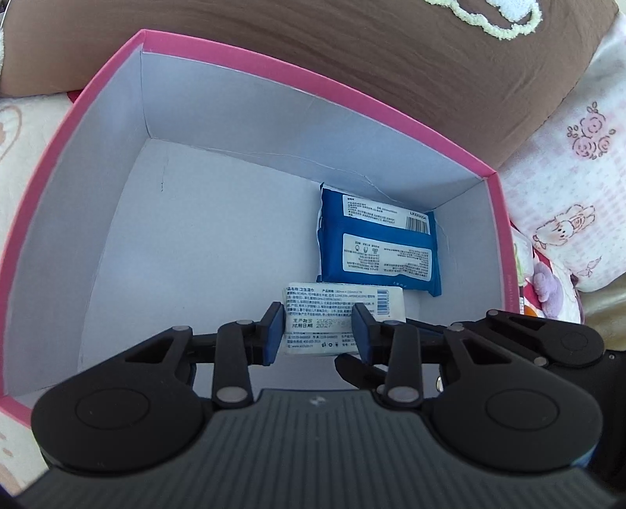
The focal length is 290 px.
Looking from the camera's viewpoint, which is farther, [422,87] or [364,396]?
[422,87]

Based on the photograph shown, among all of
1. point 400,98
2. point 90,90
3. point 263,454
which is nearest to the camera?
point 263,454

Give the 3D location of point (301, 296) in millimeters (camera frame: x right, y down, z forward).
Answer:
(-7, 28, 147)

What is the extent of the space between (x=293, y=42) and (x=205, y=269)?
0.18 metres

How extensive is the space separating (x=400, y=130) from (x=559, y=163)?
28.5 cm

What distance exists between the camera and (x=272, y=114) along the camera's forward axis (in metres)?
0.18

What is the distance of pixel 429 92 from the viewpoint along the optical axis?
0.21 metres

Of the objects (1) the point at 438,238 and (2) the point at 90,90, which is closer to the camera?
(2) the point at 90,90

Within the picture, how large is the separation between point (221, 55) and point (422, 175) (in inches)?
7.03

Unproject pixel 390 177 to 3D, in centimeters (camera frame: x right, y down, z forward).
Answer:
(6.3, -5.4, 23.9)

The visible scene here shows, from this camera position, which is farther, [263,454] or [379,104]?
[379,104]

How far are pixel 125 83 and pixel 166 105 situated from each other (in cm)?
4.7

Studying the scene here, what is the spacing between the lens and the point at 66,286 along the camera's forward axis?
11.8 centimetres

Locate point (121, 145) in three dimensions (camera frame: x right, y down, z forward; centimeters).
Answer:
(-13.4, -6.6, 16.0)

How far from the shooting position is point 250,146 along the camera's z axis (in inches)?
8.61

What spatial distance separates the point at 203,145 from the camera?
22.0cm

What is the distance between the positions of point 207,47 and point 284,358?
8.39 inches

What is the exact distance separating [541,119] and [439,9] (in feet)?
0.58

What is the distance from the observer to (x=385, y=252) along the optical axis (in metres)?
0.25

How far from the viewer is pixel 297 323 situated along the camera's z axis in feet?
0.47

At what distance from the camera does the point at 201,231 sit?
20.6cm

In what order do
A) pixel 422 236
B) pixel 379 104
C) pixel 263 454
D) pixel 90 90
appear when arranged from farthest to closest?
1. pixel 422 236
2. pixel 379 104
3. pixel 90 90
4. pixel 263 454

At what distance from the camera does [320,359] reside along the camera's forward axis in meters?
0.21
